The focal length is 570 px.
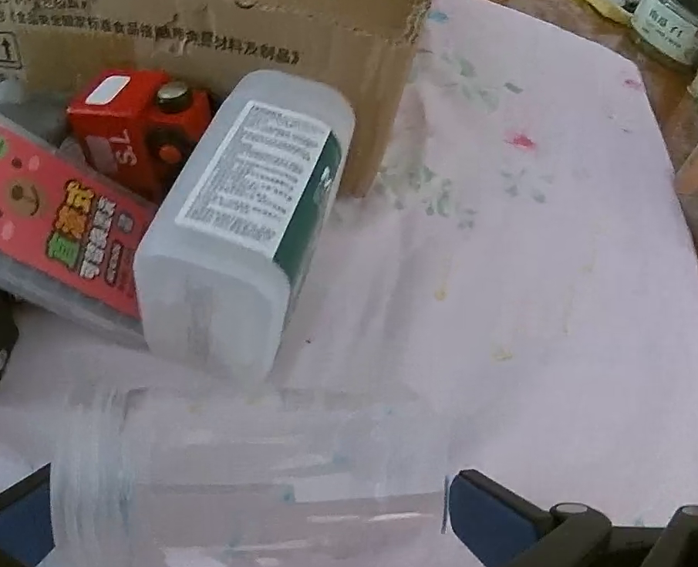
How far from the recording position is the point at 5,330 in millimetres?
159

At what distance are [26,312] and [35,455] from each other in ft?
0.175

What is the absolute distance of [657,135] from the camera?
1.150 feet

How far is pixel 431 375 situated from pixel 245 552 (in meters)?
0.088

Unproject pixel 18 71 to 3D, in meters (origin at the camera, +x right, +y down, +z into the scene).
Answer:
(-0.136, -0.094, 0.202)

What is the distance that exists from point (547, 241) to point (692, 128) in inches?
9.72

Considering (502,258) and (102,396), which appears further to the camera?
(502,258)

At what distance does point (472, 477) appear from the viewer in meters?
0.121

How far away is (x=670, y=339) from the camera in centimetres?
23.8

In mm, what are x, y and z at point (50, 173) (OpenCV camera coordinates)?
(-95, -38, 165)

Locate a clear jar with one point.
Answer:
(255, 465)

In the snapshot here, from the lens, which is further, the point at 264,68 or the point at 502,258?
the point at 502,258

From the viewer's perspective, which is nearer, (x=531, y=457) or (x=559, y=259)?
(x=531, y=457)

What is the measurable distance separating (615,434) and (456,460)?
7.2 centimetres

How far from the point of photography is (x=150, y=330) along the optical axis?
0.164 meters

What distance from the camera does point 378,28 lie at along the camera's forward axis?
313 mm

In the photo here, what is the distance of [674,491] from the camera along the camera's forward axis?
0.192 metres

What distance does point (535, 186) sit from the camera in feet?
0.904
